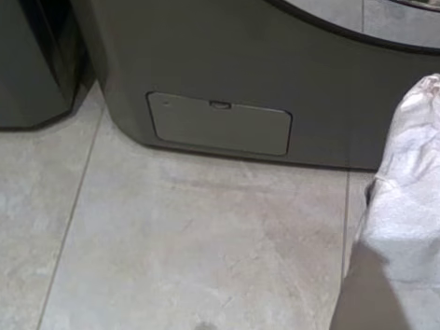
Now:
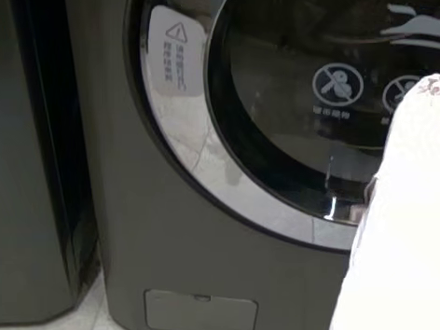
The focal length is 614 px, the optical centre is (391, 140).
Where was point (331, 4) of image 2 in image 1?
out of view
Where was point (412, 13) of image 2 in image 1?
out of view
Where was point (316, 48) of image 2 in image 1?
out of view
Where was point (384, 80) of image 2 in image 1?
out of view
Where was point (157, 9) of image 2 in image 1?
out of view
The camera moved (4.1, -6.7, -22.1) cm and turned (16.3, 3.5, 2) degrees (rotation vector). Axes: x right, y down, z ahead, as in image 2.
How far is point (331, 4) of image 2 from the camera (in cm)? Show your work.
Match in image 1: out of view, so can't triangulate
Estimated depth ≈ 57.5 cm
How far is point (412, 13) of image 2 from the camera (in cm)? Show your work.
Match in image 1: out of view, so can't triangulate
Estimated depth ≈ 59.1 cm
